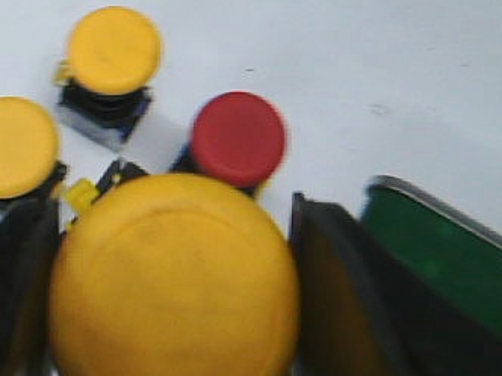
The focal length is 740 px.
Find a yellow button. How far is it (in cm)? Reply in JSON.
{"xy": [174, 295], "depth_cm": 10.6}
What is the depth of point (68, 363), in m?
0.105
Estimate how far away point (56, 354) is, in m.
0.107
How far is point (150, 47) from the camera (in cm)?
29.2
